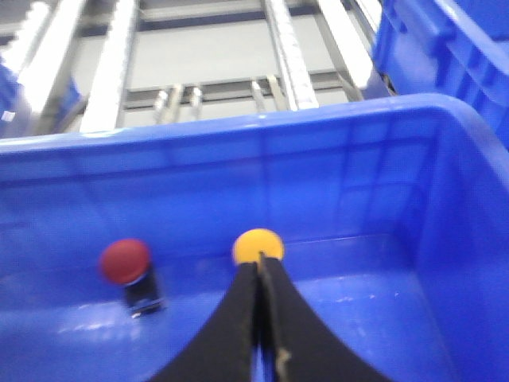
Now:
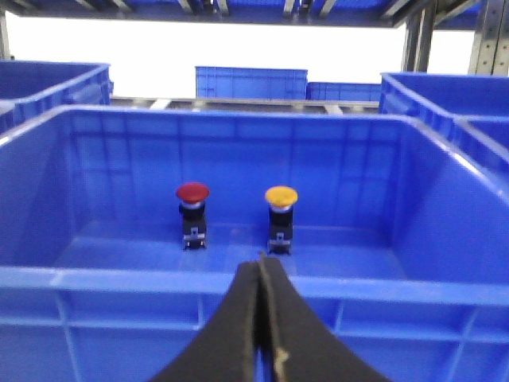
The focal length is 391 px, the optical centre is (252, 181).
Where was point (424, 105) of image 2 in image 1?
[470, 39]
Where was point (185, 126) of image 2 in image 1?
[85, 162]
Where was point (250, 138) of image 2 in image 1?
[195, 162]
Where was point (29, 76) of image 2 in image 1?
out of view
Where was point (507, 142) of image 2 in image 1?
out of view
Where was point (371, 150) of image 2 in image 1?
[390, 151]
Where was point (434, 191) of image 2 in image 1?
[503, 272]
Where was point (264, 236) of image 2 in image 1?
hidden
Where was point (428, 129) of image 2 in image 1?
[494, 142]
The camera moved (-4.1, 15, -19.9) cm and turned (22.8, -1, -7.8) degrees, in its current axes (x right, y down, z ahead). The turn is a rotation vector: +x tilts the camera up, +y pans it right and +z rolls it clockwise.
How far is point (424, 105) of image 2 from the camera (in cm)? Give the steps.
Same point in image 1: (470, 39)
Lens distortion: small
Corrected for the turn = (470, 39) rotated by (-22.8, 1, 7.8) degrees = (475, 229)
Parallax in y = 229 − 105 = 124 px
Pixels from centre = 229 − 181 = 48 px
Depth = (focal length × move down − pixels from centre × move ahead) / parallax = (391 × 15 − 48 × (-19.9)) / 124 = (5865 − (-955.2)) / 124 = 6820.2 / 124 = 55.0 cm
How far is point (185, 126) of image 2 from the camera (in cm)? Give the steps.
Same point in image 1: (85, 162)
Lens distortion: small
Corrected for the turn = (85, 162) rotated by (-22.8, 1, 7.8) degrees = (78, 298)
Parallax in y = 298 − 126 = 172 px
Pixels from centre = 298 − 181 = 117 px
Depth = (focal length × move down − pixels from centre × move ahead) / parallax = (391 × 15 − 117 × (-19.9)) / 172 = (5865 − (-2328.3)) / 172 = 8193.3 / 172 = 47.6 cm
